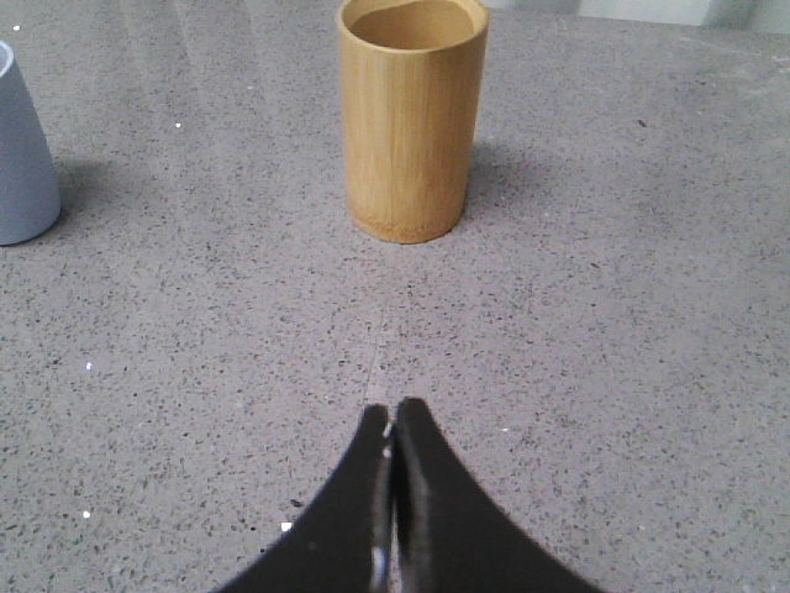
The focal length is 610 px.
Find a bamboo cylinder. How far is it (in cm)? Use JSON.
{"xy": [411, 117], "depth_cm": 32.4}
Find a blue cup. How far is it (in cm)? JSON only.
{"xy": [21, 150], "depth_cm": 34.7}
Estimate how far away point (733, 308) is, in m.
0.36
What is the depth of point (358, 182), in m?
0.36
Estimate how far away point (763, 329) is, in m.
0.35
